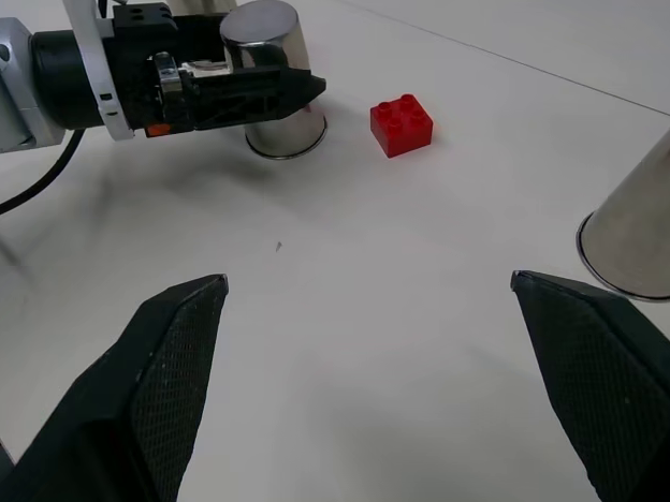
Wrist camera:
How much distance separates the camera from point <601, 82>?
303mm
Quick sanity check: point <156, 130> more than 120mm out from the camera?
yes
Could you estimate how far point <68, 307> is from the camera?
245mm
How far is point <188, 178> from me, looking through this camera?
286mm
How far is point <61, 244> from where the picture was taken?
266mm
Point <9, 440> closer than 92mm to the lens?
no
